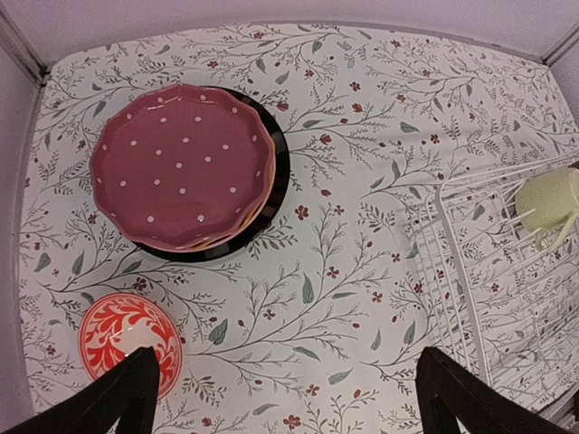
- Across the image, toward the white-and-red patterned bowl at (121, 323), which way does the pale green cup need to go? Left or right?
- left
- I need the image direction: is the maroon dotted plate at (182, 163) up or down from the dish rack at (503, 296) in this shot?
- up
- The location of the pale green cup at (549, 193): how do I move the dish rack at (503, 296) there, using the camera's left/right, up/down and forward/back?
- 36 mm right / 147 mm up / 54 mm back
